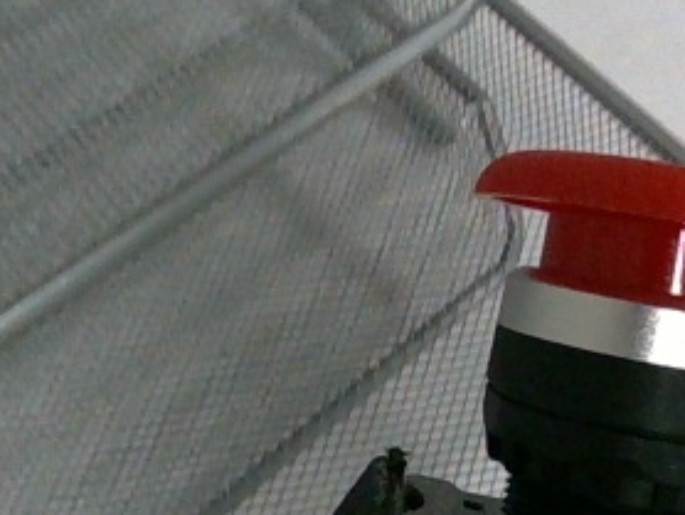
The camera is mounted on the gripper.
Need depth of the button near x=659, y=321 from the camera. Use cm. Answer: Around 8.2 cm
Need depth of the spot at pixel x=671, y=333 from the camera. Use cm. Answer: Around 8.2 cm
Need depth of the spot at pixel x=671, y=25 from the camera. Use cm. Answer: Around 42.2 cm
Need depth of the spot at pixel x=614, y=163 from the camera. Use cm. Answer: Around 8.4 cm
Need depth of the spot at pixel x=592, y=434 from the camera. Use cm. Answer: Around 8.3 cm
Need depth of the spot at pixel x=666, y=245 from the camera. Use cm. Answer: Around 8.3 cm
